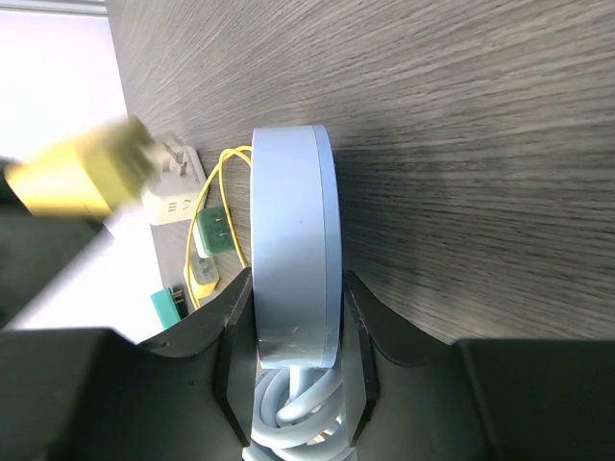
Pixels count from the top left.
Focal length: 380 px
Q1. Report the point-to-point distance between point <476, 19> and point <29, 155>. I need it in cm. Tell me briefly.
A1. I get 84.8 centimeters.

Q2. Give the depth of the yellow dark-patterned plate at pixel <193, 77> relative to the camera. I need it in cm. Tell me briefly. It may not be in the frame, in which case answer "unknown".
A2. unknown

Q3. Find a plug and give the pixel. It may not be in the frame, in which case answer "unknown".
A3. <82, 175>

